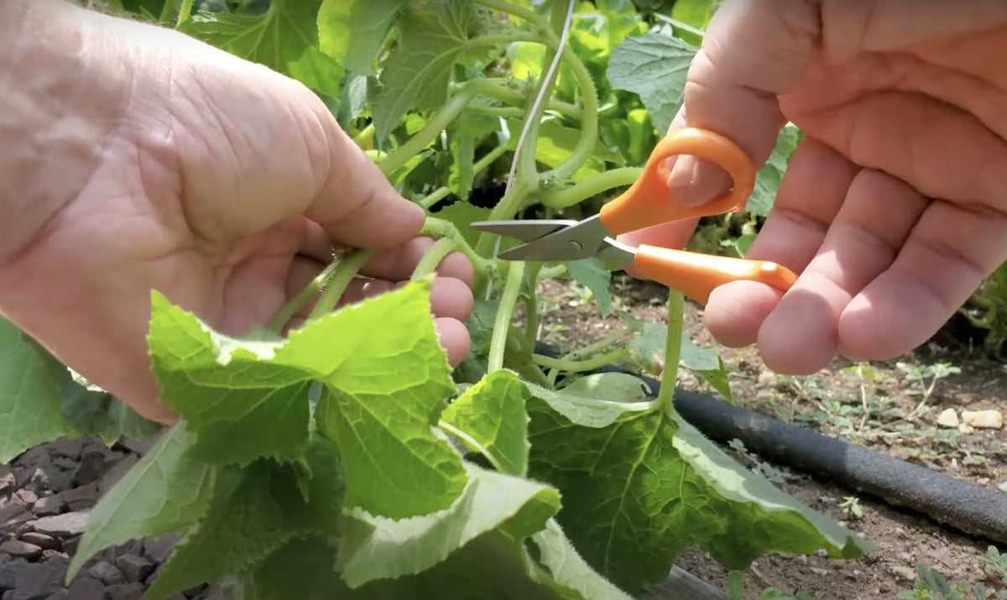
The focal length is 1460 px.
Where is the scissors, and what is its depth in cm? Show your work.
Location: (653, 212)
Edge pixels: (474, 227), (743, 206)
Size in pixels = sqrt((743 - 474)**2 + (227 - 206)**2) = 270 px
True size ~ 10.6 cm
Depth = focal length * true size / size in pixels = 1460 * 10.6 / 270 = 57.3 cm
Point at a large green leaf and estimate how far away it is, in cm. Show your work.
Location: (665, 497)
Edge pixels: (532, 457), (861, 554)
Size in pixels = sqrt((861 - 532)**2 + (554 - 457)**2) = 343 px
True size ~ 13.5 cm
Depth = focal length * true size / size in pixels = 1460 * 13.5 / 343 = 57.5 cm
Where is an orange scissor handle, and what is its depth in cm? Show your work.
Location: (706, 271)
Edge pixels: (633, 265), (796, 277)
Size in pixels = sqrt((796 - 633)**2 + (277 - 265)**2) = 163 px
True size ~ 6.2 cm
Depth = focal length * true size / size in pixels = 1460 * 6.2 / 163 = 55.5 cm
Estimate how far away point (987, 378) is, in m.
0.838
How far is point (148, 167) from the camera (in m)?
0.535
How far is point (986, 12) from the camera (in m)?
0.516
